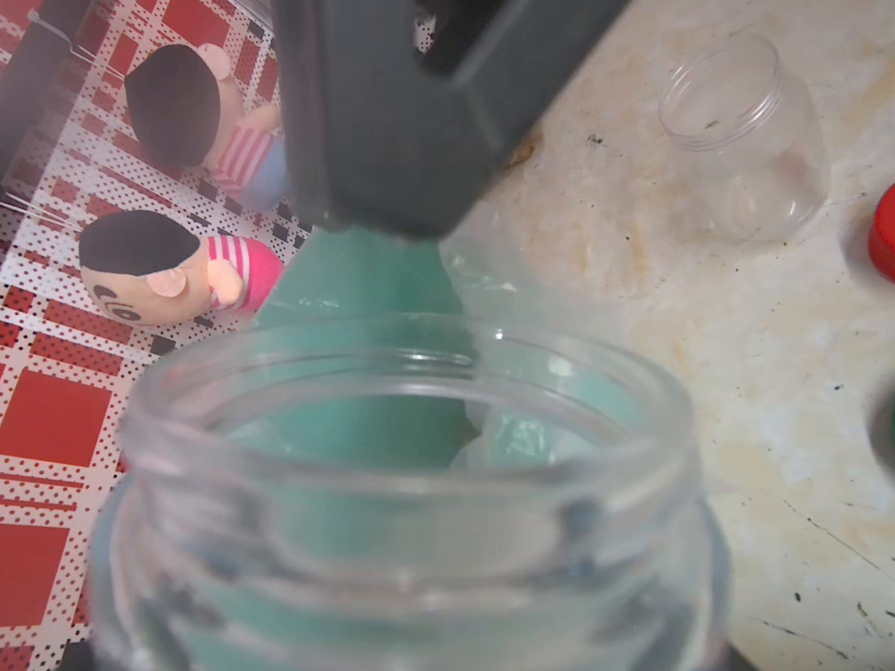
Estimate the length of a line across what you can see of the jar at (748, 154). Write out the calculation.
Physical size ≈ 13.3 cm
Opposite edges: (714, 48), (776, 238)
Size in the image = √((776 − 714)² + (238 − 48)²) = 200 px
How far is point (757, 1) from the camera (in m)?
0.40
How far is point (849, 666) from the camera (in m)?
0.25
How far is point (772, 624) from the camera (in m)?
0.27
